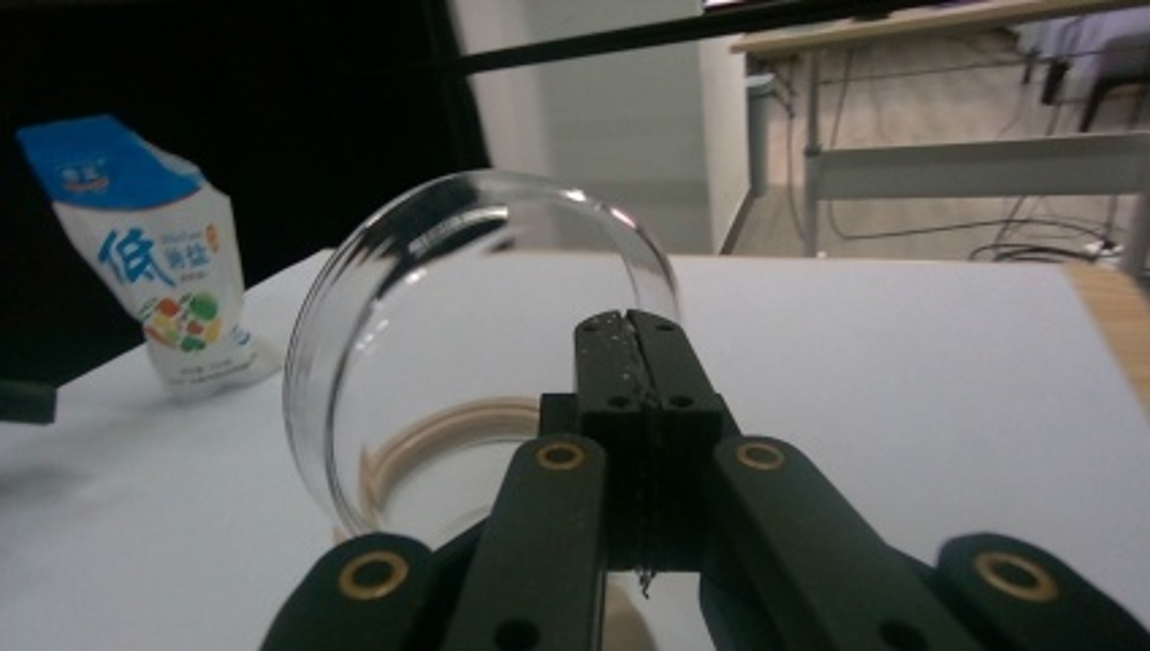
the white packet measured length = 7 in.
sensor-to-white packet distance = 15 in.
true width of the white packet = 4 in.
